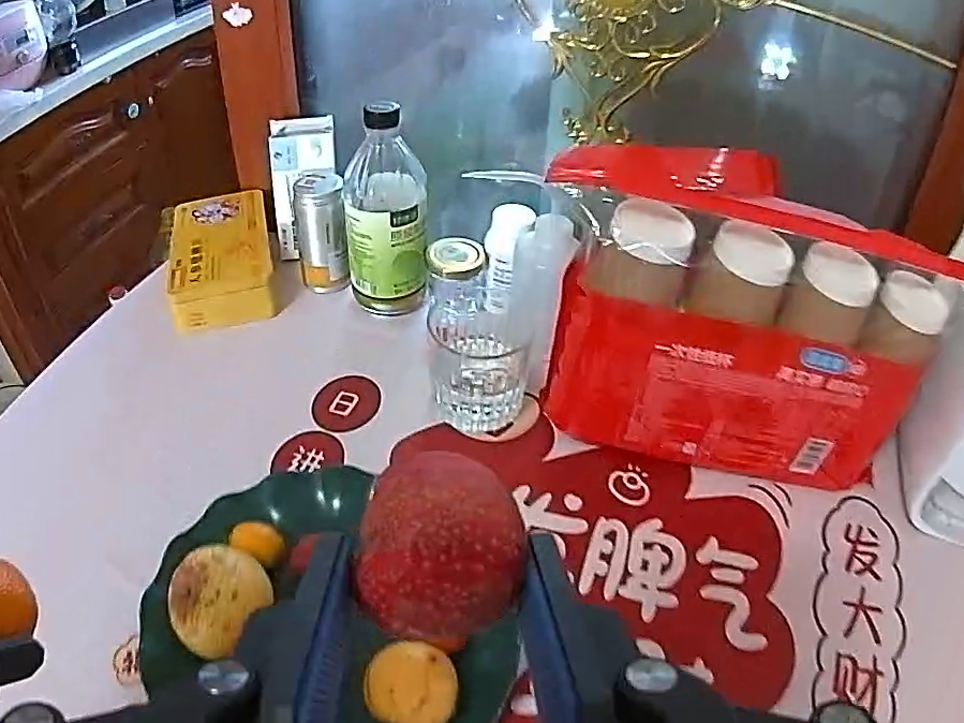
(1) Which horizontal direction in the frame leads the yellow fruit at 219,588 to the red fruit at 440,563?
Solution: right
(2) Moving the red fruit at 440,563 so it sits at the yellow fruit at 219,588: farther from the camera, or closer to the camera?
Solution: farther
(3) Is the red fruit at 440,563 narrower than a width of 6 centimetres?
Solution: yes
